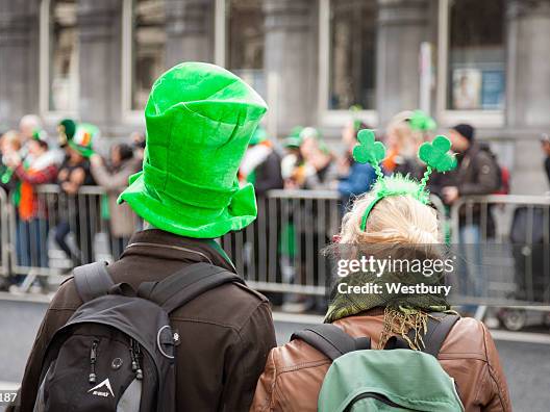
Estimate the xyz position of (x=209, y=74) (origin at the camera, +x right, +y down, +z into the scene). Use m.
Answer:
(-0.18, -0.36, 2.79)

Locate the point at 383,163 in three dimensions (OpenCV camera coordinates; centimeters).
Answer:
(106, -41, 994)

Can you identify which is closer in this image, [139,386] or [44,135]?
[139,386]

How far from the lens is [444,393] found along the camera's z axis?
2.44 m

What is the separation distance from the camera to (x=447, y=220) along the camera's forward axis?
962 cm

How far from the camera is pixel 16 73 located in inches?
879

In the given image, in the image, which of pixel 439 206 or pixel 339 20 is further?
pixel 339 20

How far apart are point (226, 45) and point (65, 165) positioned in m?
8.57

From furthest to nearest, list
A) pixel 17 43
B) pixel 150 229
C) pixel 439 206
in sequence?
pixel 17 43 > pixel 439 206 > pixel 150 229

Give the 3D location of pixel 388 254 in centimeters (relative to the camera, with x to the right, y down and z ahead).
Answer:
(30, 13, 272)

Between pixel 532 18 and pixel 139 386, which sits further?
pixel 532 18

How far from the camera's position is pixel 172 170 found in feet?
9.20

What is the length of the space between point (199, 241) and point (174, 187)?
171 millimetres

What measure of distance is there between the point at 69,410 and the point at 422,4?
15105 mm

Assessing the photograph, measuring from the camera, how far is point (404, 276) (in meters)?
2.70

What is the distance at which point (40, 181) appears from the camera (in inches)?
454

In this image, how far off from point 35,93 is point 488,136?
35.2 ft

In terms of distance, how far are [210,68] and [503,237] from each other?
9077mm

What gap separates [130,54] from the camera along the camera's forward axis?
20.9m

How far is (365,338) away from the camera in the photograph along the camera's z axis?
8.53 feet

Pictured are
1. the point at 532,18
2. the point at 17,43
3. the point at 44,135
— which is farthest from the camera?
the point at 17,43

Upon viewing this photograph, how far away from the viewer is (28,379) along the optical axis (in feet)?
9.30

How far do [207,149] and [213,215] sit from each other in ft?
0.68
